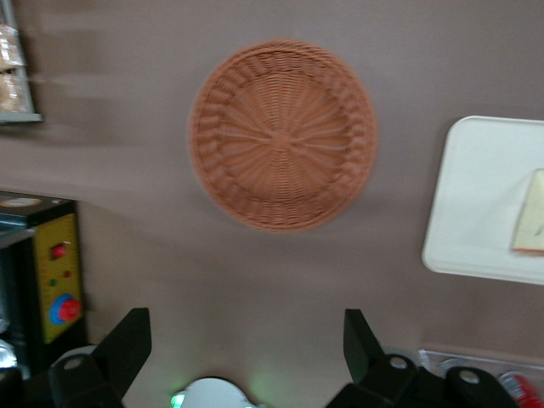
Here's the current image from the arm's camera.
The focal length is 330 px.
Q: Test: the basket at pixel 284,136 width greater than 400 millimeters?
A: no
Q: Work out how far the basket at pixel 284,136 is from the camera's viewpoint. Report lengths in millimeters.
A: Estimated at 549 millimeters.
